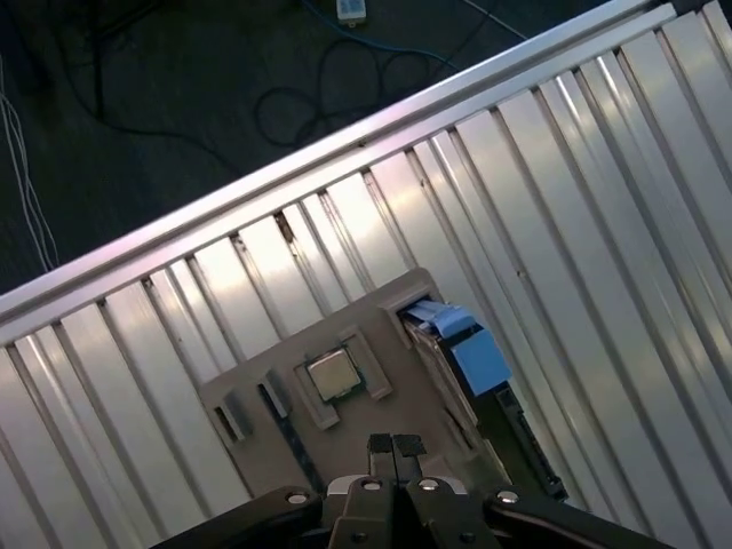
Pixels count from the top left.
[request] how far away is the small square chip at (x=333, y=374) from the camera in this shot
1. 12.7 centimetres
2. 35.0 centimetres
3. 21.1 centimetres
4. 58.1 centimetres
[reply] 2
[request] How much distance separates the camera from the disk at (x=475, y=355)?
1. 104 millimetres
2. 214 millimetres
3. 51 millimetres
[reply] 2
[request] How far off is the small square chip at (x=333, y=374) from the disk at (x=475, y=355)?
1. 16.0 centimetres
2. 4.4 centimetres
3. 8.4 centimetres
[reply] 1
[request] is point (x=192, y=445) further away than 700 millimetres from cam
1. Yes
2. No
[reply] 2
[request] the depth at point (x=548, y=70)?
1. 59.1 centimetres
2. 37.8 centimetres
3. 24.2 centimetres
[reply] 2
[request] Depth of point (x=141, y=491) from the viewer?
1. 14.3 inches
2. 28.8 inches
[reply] 1
